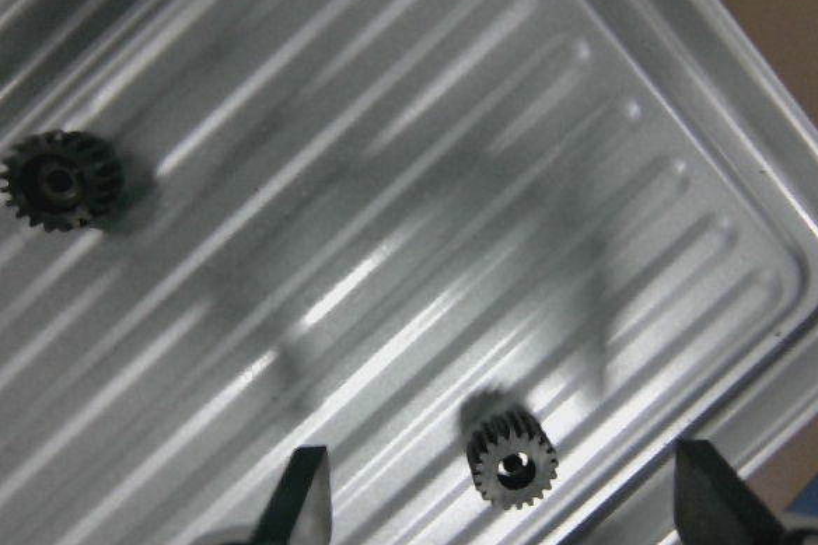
camera to the small black toothed gear at <63, 178> distance pls
Answer in centimeters. Answer in a sentence.
Answer:
The distance from the camera to the small black toothed gear at <63, 178> is 14.4 centimetres.
The small black toothed gear at <63, 178> is the target. How far do I shift sideways and vertically to align in centimeters? Answer in a sentence.
Answer:
To point right at the small black toothed gear at <63, 178>, I need to shift 9.7 centimetres left and 7.1 centimetres up.
In the tool frame, what is the left/right and up/down move toward the shallow silvery ridged metal tray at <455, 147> in centimeters? Answer in a sentence.
Answer:
To center the shallow silvery ridged metal tray on the tool axis, the gripper moves 1.1 centimetres left and 7.8 centimetres up.
Along the approach axis only, how far from the fingertips to the shallow silvery ridged metal tray in centimeters? Answer in a sentence.
Answer:
The approach-axis offset between the TCP and the shallow silvery ridged metal tray is 0.9 centimetres.
